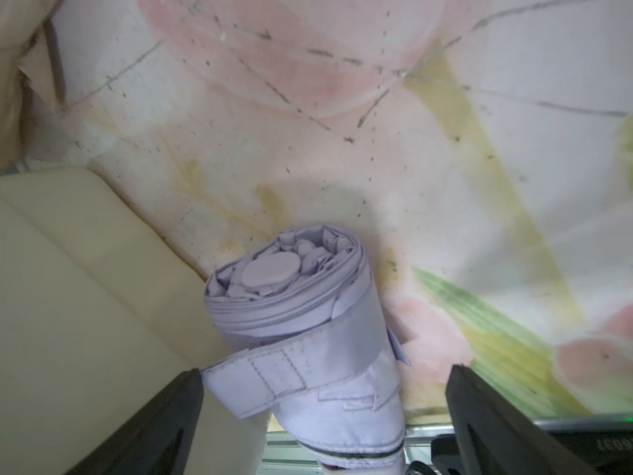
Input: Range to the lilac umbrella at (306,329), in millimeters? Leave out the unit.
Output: 95
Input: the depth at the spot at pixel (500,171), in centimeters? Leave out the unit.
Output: 8.5
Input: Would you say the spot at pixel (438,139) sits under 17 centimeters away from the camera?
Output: Yes
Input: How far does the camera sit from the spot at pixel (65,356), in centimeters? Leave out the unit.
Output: 9.9
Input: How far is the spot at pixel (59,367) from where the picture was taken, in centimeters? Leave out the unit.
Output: 9.6
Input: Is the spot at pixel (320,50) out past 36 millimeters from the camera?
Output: Yes
